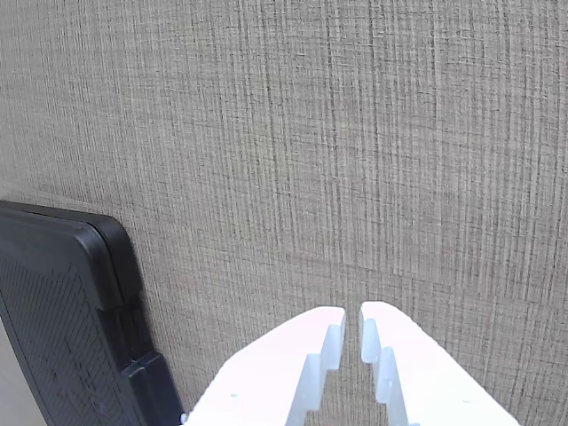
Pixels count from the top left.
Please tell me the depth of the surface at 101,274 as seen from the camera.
Looks like 148 mm.
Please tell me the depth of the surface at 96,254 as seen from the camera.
Looks like 146 mm.
